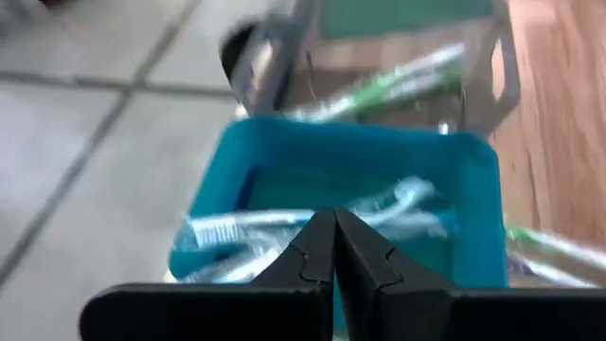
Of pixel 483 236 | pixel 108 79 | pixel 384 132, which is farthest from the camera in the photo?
pixel 108 79

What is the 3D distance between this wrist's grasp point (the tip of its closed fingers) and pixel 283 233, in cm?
9.4

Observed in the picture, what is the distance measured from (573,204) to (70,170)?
1.820 m

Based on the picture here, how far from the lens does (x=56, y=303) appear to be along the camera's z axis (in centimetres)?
112.2

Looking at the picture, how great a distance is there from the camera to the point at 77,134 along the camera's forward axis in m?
1.593

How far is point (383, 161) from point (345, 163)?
3.3cm

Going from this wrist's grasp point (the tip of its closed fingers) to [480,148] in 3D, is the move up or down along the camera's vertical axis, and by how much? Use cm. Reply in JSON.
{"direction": "up", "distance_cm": 3.6}

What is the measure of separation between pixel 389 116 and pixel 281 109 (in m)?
0.111

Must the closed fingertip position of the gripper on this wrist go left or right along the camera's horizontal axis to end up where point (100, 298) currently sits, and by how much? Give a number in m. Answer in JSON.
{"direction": "left", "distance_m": 0.033}

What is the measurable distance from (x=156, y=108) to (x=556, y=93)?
1.685 meters

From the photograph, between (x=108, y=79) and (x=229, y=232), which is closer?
(x=229, y=232)

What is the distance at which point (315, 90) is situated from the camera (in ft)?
1.105

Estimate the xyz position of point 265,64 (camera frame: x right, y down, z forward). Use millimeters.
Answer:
(-37, -101, 286)

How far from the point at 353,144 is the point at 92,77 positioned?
2172mm

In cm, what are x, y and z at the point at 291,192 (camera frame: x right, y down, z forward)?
(-1.3, 1.7, 27.4)

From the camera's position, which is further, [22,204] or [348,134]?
[22,204]

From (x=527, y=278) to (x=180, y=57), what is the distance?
1.998 metres

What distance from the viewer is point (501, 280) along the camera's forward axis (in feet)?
0.525

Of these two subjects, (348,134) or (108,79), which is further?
(108,79)

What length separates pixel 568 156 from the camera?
0.834 feet

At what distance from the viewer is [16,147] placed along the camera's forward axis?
63.67 inches

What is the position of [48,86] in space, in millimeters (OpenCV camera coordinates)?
(-1578, -534, 1864)

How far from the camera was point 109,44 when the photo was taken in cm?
202.6

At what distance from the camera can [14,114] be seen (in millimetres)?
1769

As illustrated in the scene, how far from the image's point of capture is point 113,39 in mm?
2055

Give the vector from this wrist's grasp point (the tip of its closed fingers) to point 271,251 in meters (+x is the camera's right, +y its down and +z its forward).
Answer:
(-0.031, 0.028, 0.076)

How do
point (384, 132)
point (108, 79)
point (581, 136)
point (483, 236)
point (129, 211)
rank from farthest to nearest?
point (108, 79)
point (129, 211)
point (581, 136)
point (384, 132)
point (483, 236)
